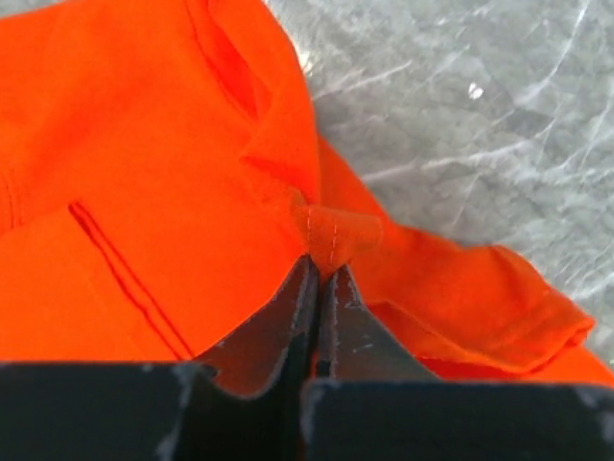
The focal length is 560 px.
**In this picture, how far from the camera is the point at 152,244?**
25.5 cm

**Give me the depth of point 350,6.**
24.1 cm

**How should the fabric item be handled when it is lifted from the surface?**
It should be gripped firmly by a fold and lifted slowly so that the cloth does not slip or snag.

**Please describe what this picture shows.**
The picture shows a dark gripper with its fingertips closed around a fold of bright orange fabric, which lies on a grey surface with pale, marble-like veins.

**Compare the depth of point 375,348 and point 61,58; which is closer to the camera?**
point 375,348

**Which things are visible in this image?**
An orange piece of fabric, a grey marbled surface and a dark two-fingered gripper are visible.

